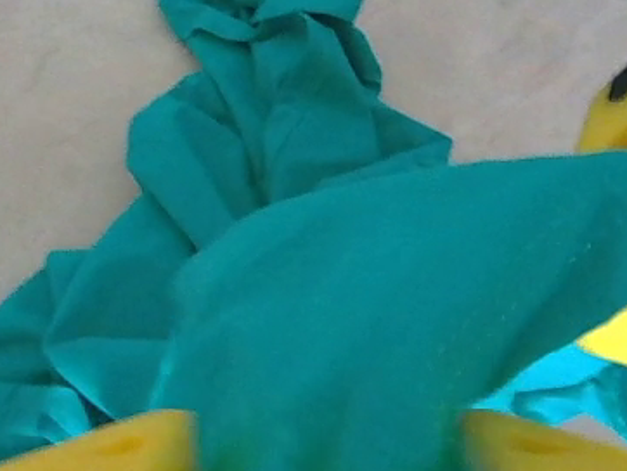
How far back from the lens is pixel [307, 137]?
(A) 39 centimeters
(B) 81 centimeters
(A) 39 centimeters
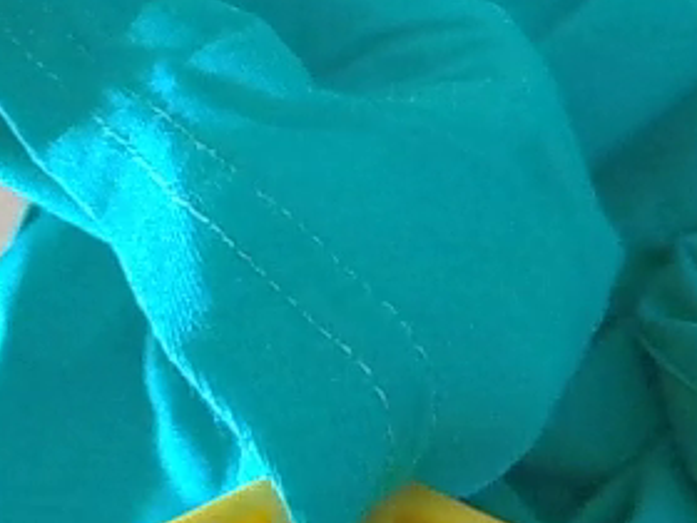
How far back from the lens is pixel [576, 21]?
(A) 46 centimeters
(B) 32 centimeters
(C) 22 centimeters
(C) 22 centimeters
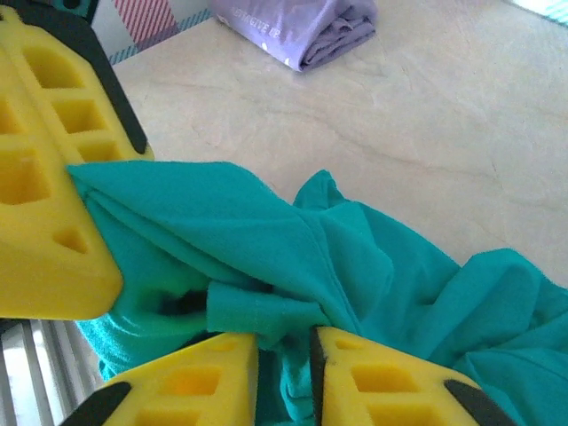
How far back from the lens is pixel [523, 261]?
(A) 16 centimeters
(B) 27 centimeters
(B) 27 centimeters
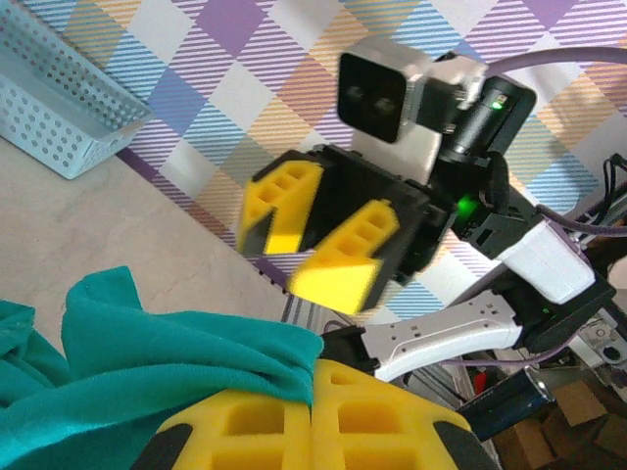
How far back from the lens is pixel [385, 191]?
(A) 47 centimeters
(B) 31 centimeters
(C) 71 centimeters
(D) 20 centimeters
(D) 20 centimeters
